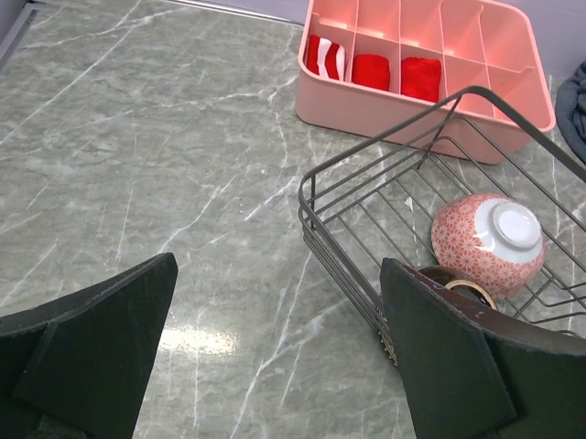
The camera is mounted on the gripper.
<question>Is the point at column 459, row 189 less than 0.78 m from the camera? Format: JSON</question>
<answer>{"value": true}</answer>
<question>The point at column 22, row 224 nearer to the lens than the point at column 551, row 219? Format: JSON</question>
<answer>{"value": true}</answer>
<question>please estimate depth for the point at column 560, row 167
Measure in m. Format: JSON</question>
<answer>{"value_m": 0.498}</answer>
